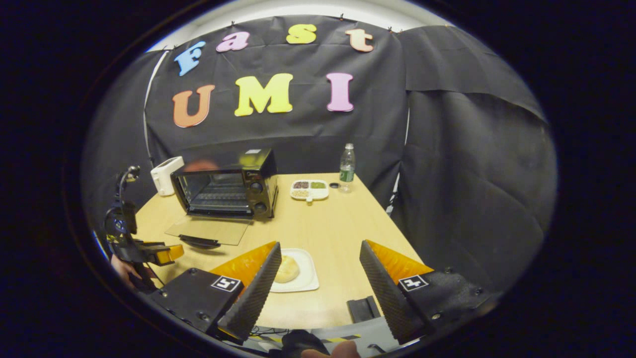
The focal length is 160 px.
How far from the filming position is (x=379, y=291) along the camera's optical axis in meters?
0.080

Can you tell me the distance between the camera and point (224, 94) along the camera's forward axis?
27.74 inches

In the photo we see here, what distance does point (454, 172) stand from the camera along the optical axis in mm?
560

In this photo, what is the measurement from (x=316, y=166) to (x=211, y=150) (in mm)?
692

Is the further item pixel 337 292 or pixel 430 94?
pixel 430 94

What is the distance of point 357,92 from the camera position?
828 mm

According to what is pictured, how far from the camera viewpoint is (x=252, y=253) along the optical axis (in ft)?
0.371

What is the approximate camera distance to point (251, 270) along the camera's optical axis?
0.293ft

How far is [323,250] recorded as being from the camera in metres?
0.382

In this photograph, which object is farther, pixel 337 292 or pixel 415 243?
pixel 415 243

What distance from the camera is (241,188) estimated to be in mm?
593

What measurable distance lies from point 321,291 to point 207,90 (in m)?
1.209

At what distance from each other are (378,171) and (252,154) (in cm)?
80.9

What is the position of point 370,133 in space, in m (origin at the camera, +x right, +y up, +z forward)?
(0.331, 0.359, 0.931)

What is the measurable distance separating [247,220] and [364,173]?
806 millimetres

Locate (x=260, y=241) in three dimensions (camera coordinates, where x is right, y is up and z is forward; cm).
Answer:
(-16.7, -19.0, 40.4)

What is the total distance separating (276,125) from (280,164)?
0.902 ft

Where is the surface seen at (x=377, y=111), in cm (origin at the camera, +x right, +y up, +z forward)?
(37.4, 51.2, 86.8)

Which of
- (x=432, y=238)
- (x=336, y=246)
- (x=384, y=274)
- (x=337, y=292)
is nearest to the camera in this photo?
(x=384, y=274)

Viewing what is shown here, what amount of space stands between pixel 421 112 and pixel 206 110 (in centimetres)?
130.3

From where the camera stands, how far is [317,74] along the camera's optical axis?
769mm

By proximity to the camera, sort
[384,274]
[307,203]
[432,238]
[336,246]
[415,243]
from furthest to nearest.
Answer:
[415,243] > [432,238] > [307,203] > [336,246] > [384,274]
